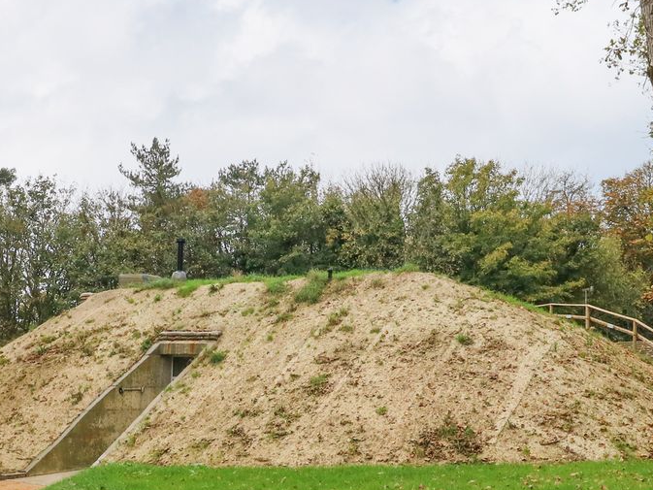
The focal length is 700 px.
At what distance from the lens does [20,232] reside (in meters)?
36.6

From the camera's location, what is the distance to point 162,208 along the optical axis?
40564mm

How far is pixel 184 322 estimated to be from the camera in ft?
71.0

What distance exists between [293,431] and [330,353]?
10.8ft

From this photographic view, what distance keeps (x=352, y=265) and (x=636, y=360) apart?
13780mm

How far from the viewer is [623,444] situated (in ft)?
44.7

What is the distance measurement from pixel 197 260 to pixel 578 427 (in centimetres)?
2384

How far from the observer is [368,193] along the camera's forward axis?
33.8 m

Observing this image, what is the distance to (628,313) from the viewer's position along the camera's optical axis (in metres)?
33.5

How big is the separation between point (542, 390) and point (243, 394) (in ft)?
23.3

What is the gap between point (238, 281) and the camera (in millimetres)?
23662

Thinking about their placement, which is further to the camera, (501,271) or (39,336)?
(501,271)

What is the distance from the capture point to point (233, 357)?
752 inches

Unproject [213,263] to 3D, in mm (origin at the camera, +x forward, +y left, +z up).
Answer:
(34272, 5631, -1030)

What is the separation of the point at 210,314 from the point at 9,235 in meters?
20.3

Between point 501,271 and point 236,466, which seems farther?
point 501,271

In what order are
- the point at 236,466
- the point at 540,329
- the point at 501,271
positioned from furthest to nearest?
the point at 501,271 > the point at 540,329 > the point at 236,466

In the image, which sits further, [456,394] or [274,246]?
[274,246]

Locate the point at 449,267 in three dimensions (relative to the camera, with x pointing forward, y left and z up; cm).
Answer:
(2937, -500, -107)

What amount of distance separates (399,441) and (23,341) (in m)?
14.4

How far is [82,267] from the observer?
35252 millimetres

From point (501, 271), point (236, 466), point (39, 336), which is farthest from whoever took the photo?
point (501, 271)

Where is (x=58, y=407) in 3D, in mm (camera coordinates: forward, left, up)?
(18206, 7345, -4451)
